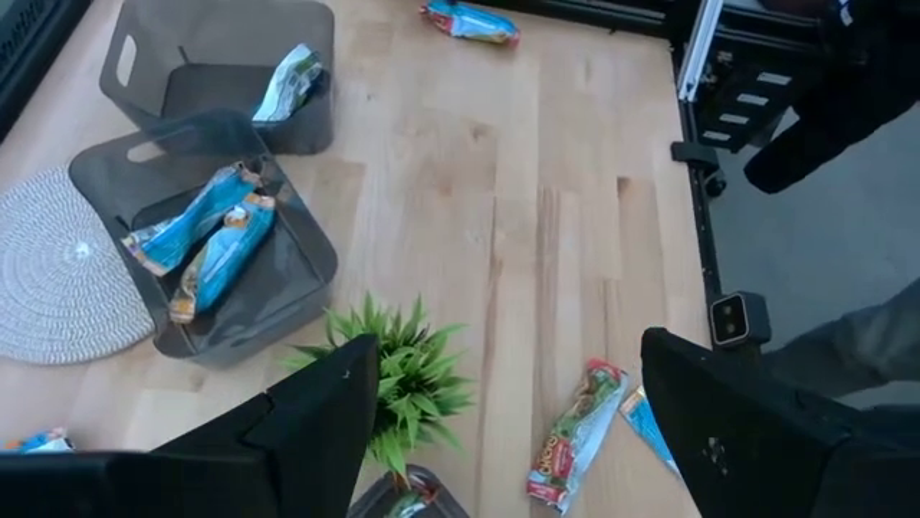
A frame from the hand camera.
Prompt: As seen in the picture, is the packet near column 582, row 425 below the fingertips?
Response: Yes.

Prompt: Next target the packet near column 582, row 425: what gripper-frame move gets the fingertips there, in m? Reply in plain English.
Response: Relative to the jaws and in their own frame, the packet near column 582, row 425 is 0.092 m to the right, 0.211 m down and 0.233 m forward.

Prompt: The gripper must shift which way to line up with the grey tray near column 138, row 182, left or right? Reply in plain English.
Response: Relative to the end effector, the grey tray near column 138, row 182 falls on the left.

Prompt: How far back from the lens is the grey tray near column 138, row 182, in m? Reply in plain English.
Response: Seen from the camera, the grey tray near column 138, row 182 lies at a depth of 0.405 m.

